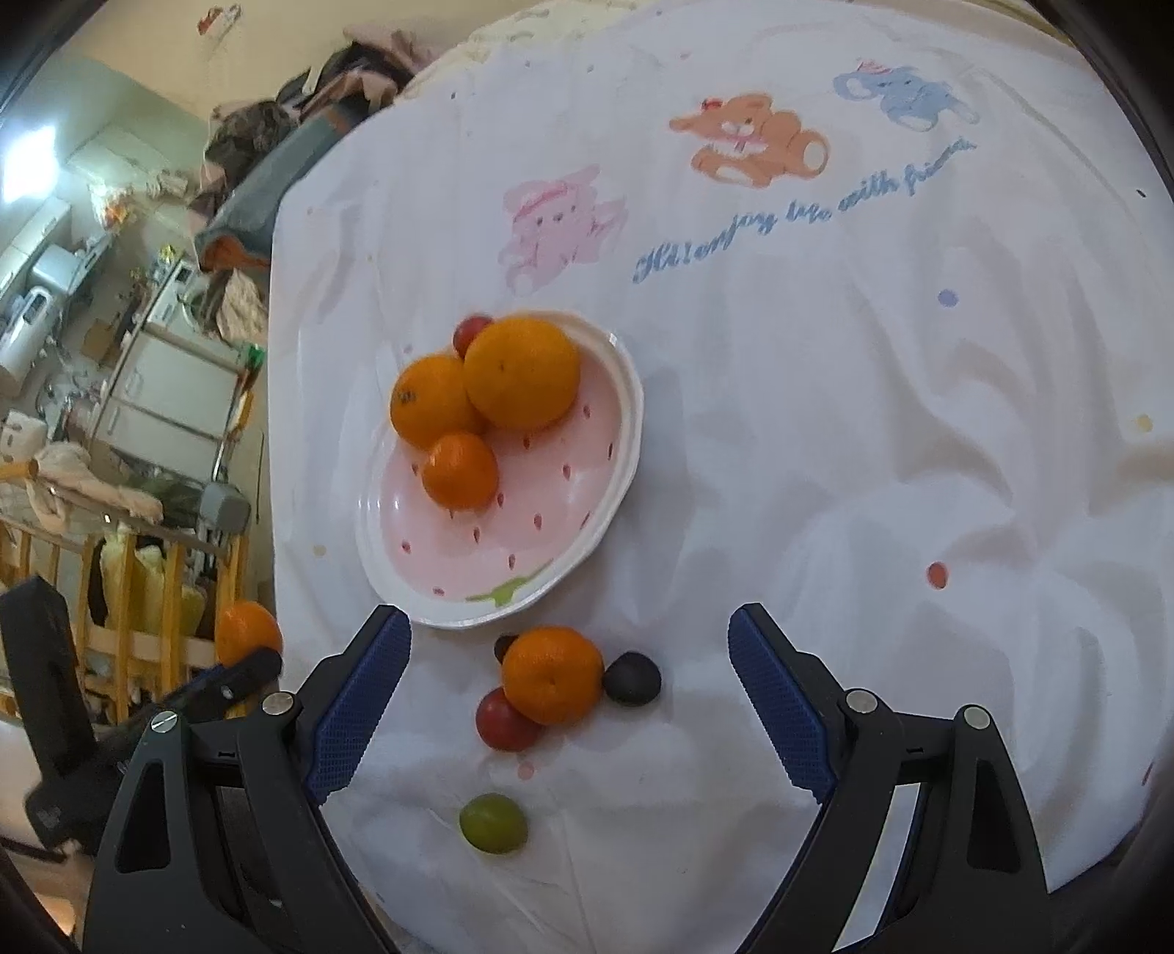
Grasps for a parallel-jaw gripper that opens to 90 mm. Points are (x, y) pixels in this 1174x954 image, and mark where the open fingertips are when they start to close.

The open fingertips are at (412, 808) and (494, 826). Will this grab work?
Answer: No

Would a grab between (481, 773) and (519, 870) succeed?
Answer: Yes

